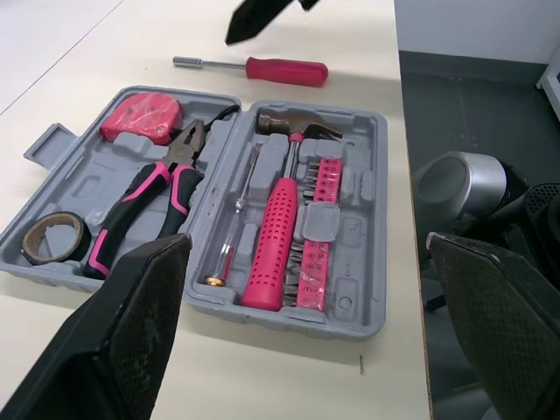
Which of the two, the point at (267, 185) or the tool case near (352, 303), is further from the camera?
point at (267, 185)
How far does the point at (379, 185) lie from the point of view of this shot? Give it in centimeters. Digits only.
24.7
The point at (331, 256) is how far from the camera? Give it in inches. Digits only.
8.8
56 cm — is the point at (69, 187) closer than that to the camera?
yes
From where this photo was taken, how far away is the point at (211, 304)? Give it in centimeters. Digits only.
19.1
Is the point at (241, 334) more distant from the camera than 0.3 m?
no
